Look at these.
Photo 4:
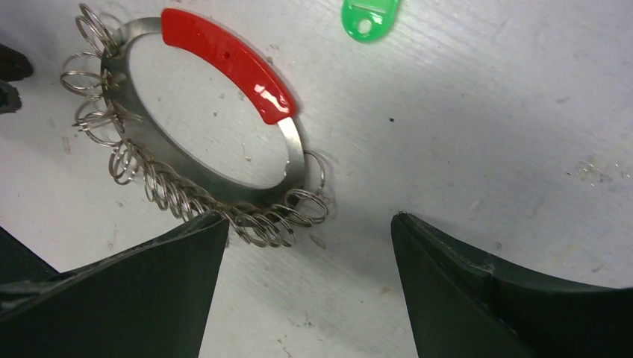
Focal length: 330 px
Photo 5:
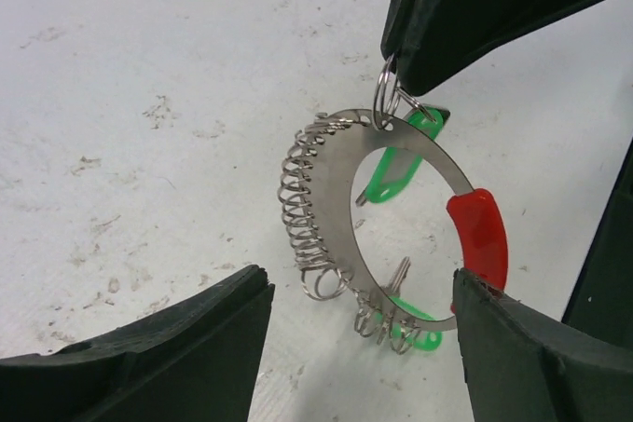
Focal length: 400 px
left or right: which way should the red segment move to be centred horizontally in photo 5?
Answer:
left
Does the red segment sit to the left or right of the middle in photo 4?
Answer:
left
